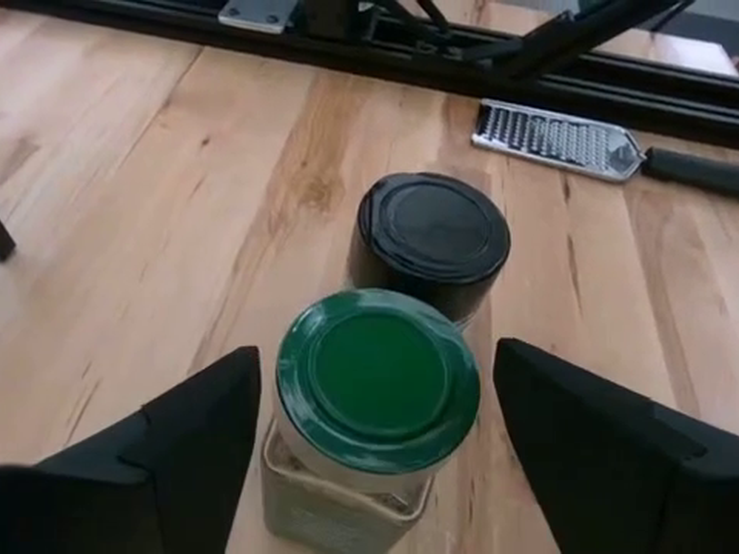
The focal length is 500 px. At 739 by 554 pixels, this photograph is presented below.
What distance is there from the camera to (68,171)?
0.276 metres

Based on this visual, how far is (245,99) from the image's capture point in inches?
13.57

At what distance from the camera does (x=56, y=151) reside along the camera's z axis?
0.285m

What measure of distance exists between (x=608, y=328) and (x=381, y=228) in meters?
0.180

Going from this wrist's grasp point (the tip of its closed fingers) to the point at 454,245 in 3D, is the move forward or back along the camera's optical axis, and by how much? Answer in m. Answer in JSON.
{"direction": "forward", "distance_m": 0.029}

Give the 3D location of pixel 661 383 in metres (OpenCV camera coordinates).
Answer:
(0.140, 0.052, 0.249)

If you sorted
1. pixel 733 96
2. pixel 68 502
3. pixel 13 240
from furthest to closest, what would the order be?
pixel 733 96
pixel 13 240
pixel 68 502

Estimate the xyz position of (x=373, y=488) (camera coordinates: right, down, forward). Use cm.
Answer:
(0.1, 4.3, 10.1)

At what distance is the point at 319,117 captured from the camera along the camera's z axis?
343 mm

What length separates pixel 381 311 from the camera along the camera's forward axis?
11.7cm

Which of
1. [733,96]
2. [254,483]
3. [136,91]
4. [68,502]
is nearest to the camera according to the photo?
[68,502]

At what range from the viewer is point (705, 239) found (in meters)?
0.324

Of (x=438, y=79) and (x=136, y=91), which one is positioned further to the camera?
(x=438, y=79)

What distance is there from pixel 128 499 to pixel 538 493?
70 mm

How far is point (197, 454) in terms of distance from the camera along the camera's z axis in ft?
0.236

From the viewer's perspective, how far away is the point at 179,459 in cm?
6.6

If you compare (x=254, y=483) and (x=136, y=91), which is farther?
(x=136, y=91)

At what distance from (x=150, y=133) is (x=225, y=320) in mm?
153

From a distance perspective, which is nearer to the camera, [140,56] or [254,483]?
[254,483]

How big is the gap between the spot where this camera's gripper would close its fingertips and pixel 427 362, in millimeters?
11

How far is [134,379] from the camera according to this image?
0.206 meters

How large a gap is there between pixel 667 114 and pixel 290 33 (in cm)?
28.5

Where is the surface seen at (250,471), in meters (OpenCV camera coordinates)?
(-0.047, 0.076, 0.191)

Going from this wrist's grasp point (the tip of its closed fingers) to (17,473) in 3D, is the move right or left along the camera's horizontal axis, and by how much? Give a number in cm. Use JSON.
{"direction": "left", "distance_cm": 2.9}

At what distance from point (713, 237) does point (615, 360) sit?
134mm

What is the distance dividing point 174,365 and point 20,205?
136 mm

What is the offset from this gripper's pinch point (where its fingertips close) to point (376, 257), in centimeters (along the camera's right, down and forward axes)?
(0.0, -2.5, 2.4)
